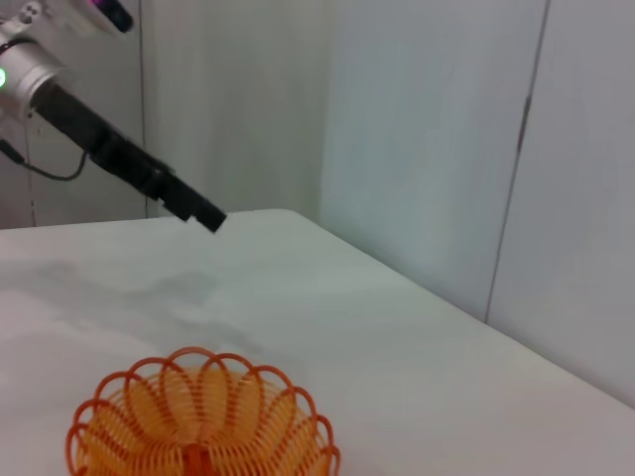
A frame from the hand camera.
From the camera's viewpoint, the farther of the yellow basket located at (199,425) and the point at (540,345) is the point at (540,345).
Taking depth into account, the yellow basket located at (199,425) and the point at (534,56) are 44.2 centimetres apart.
As the crow flies, the point at (540,345) to the point at (527,201) is 14.1 centimetres.
The camera is separated from the point at (28,334) by 52.5 centimetres.
